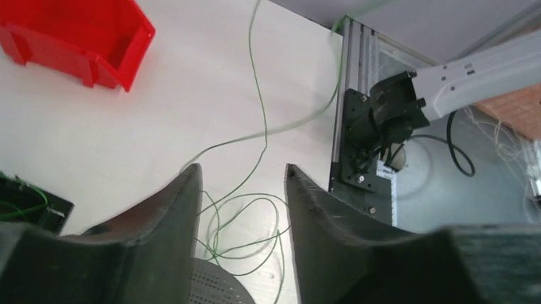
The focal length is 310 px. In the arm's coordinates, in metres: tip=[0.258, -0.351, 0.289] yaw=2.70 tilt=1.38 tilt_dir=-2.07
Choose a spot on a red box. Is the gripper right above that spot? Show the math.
Red box: pixel (71, 26)
Where the gripper would land: (174, 247)
Gap right in the picture ≈ -0.190 m
Gap up in the picture ≈ 0.307 m
Picture right, in the arm's axes = (cos(yaw), sin(yaw)) = (cos(2.70), sin(2.70)) = (-0.904, 0.427)
Picture up, in the arm's axes = (-sin(yaw), cos(yaw)) = (-0.427, -0.904)
Move = gap right · picture right + gap up · picture up = -0.190 · (-0.904, 0.427) + 0.307 · (-0.427, -0.904) = (0.041, -0.359) m
Target = tip + move = (0.258, -0.351) + (0.041, -0.359) = (0.299, -0.710) m
Distance to move = √(0.041² + (-0.359)²) = 0.361 m
Lined up (within 0.02 m)? 0.361 ≥ 0.02, so no
